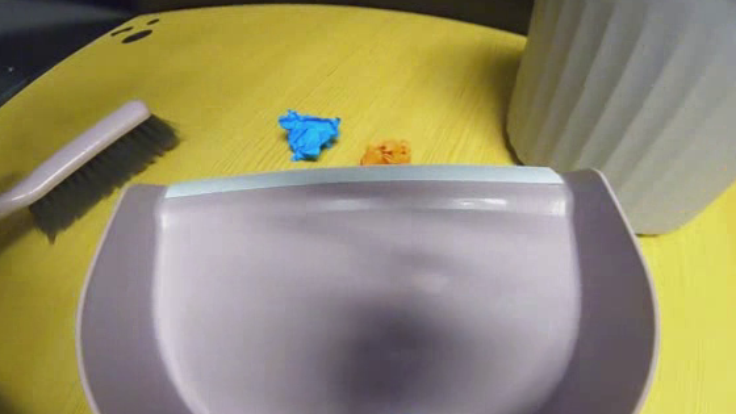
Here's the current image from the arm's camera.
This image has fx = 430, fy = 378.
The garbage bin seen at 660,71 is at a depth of 17.3 cm.
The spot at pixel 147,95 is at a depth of 41.3 cm.
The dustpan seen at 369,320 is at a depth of 15.5 cm.
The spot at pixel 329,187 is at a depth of 17.7 cm.
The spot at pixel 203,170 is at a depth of 30.7 cm.
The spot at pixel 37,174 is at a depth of 24.0 cm.
